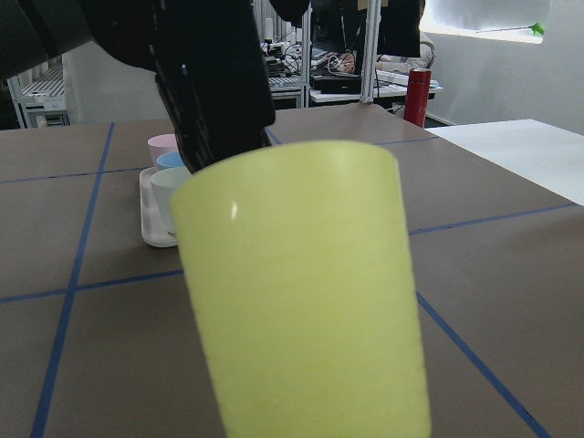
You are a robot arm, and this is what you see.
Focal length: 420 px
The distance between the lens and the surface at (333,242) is 12.1 centimeters.
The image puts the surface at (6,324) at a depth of 46.0 centimeters.
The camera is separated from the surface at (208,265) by 12.8 centimeters.
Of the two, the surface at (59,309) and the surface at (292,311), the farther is the surface at (59,309).
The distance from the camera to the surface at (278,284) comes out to 11.9 centimeters.
